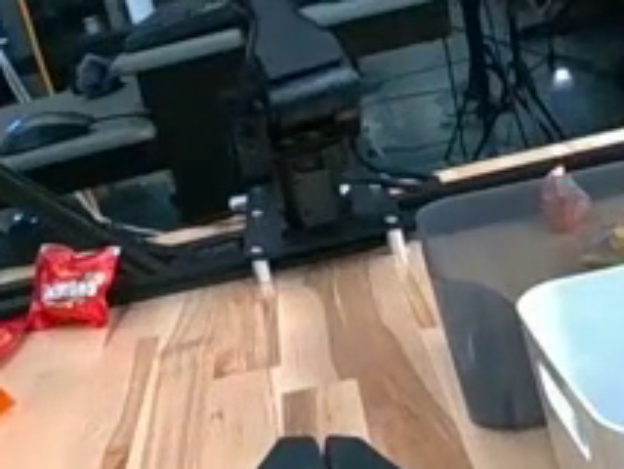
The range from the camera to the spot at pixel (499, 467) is 17.2 inches.
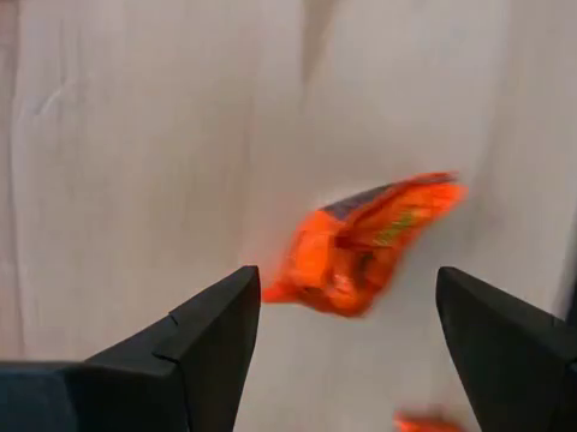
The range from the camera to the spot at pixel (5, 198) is 5.4 inches.
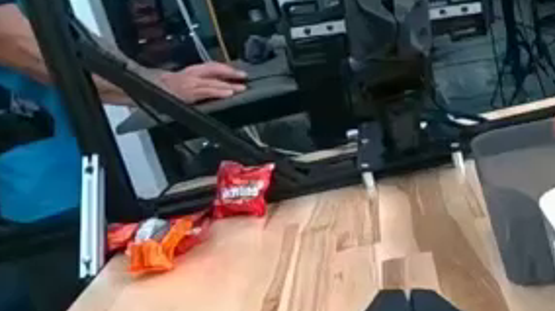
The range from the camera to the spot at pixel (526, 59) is 137.8 inches.
